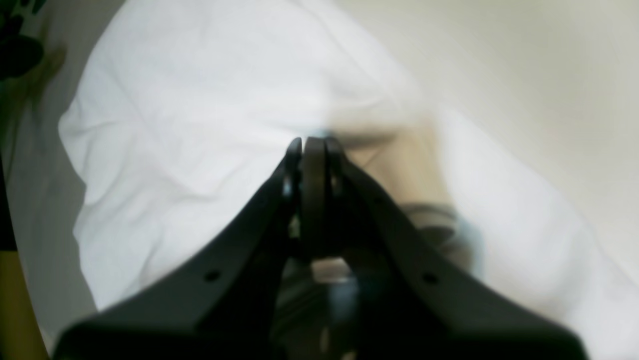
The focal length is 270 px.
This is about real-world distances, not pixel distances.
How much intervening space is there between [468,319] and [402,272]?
0.01 metres

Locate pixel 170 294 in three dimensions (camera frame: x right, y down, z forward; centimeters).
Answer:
(-2.9, 2.2, 5.3)

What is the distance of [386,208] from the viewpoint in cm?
7.9

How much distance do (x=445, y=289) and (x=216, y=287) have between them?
4.6 cm

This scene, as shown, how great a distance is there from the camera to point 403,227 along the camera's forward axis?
7.2cm

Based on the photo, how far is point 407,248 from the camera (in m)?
0.07

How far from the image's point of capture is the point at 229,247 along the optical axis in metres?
0.07

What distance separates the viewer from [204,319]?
4.9 cm

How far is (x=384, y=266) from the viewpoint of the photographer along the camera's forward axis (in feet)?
0.22

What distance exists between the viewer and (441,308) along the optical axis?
0.166 feet

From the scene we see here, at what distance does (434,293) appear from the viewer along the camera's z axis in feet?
0.18

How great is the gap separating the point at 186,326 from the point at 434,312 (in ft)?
0.14

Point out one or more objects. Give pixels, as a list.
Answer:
- white cloth (200, 125)

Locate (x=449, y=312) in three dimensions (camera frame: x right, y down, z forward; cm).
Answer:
(2.4, 2.4, 5.0)
